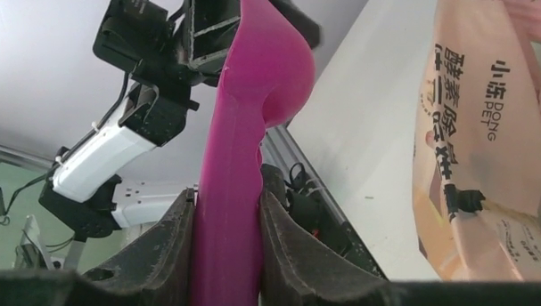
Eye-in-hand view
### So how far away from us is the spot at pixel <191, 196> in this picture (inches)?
about 5.2 in

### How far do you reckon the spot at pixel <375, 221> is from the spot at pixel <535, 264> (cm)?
about 25.1 cm

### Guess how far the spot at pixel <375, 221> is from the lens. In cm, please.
about 54.6 cm

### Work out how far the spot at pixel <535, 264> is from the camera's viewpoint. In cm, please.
about 30.0 cm

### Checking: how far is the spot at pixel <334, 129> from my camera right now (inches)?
about 27.4 in

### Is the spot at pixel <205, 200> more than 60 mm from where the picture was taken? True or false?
true

